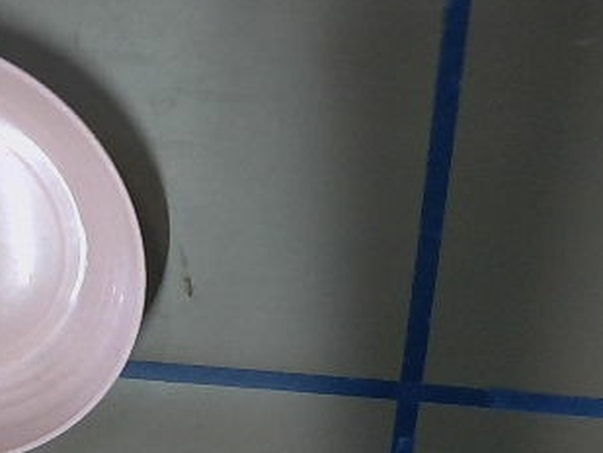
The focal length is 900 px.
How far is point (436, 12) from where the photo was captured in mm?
362

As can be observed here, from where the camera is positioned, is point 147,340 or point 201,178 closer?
point 201,178

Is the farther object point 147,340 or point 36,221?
point 147,340

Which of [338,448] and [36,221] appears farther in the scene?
[338,448]

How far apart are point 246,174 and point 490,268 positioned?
11.4 cm

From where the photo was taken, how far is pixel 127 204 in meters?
0.368

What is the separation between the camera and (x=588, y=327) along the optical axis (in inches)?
16.29

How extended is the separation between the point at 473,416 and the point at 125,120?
0.687ft

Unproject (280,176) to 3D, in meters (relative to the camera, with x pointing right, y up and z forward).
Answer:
(-0.009, 0.021, 0.387)

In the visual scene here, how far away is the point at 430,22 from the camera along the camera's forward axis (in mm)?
363

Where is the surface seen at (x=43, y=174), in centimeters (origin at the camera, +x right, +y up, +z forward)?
(-11.1, 2.2, 38.1)

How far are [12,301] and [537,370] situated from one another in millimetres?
240

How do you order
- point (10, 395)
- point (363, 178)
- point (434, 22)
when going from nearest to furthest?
point (434, 22) → point (363, 178) → point (10, 395)

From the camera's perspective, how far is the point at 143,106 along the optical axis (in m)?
0.376

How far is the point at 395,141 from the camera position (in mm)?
382

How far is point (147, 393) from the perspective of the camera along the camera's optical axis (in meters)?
0.429

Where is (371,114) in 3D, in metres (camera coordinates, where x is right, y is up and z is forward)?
(0.029, 0.047, 0.377)

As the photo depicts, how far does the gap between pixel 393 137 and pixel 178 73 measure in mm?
94

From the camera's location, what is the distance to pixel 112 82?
37.2cm

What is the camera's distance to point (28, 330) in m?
0.410

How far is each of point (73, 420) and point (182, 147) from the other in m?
0.132

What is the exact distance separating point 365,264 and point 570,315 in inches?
3.66

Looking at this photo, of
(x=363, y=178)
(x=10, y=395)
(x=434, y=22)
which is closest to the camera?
(x=434, y=22)
